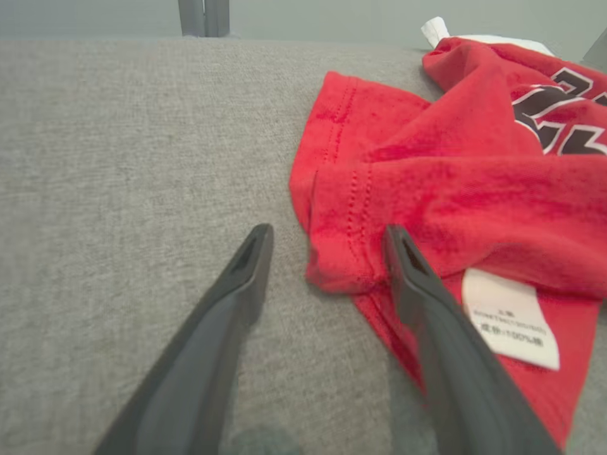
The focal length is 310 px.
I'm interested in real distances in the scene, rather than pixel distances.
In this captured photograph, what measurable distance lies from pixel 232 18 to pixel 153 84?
0.408 m

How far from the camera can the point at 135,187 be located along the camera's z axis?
112 mm

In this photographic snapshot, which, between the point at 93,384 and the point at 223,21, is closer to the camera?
the point at 93,384

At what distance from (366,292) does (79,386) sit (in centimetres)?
7.9

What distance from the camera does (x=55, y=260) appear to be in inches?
3.60

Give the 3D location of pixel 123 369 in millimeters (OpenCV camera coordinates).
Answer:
(-44, 35, 78)

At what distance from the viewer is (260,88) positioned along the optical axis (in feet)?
0.559

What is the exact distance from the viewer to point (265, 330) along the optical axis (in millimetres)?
89

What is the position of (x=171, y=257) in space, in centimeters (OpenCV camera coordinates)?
(-4.1, 0.9, 9.7)

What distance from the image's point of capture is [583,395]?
9.2cm

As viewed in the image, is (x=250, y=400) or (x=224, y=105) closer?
(x=250, y=400)

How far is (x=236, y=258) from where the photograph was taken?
89mm

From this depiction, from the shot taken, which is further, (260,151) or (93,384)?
(260,151)

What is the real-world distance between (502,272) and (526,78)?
5.67 inches

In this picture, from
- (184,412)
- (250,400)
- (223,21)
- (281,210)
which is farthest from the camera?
(223,21)

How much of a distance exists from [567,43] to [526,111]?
0.913 meters

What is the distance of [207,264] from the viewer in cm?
9.8

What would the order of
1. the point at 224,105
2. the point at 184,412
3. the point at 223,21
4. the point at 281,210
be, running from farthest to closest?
the point at 223,21 > the point at 224,105 > the point at 281,210 > the point at 184,412

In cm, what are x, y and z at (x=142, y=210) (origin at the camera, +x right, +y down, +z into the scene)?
(-5.4, -0.6, 10.6)

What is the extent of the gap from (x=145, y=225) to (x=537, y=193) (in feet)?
0.445

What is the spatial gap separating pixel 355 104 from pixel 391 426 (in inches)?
5.44

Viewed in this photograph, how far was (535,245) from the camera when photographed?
0.098m

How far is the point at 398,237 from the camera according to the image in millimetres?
95
